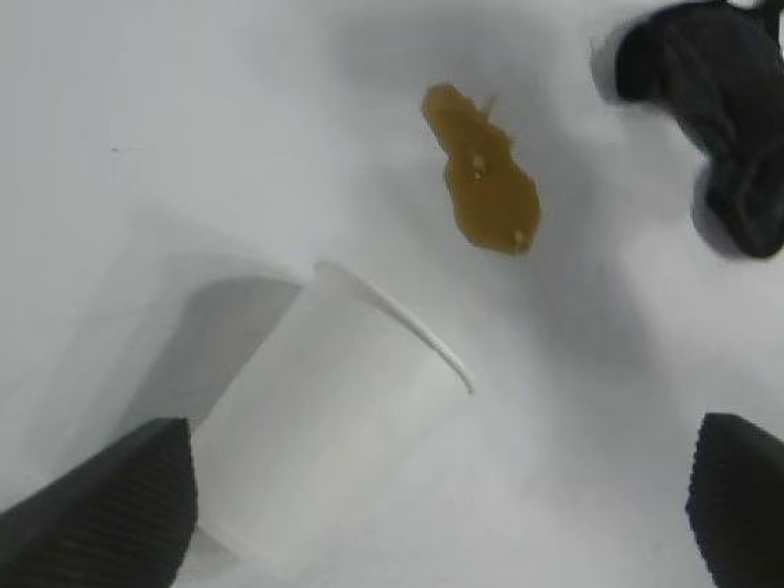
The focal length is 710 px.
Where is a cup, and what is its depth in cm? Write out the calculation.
Position in the image: (346, 385)
Edge pixels: (210, 533), (408, 313)
Size in the image = sqrt((408 - 210)^2 + (533 - 313)^2) = 296 px
Real size: about 7.8 cm
Depth = focal length * real size / size in the image = 710 * 7.8 / 296 = 18.7 cm
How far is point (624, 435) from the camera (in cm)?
33.3
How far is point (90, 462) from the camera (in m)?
0.101
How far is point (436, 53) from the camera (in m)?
0.304
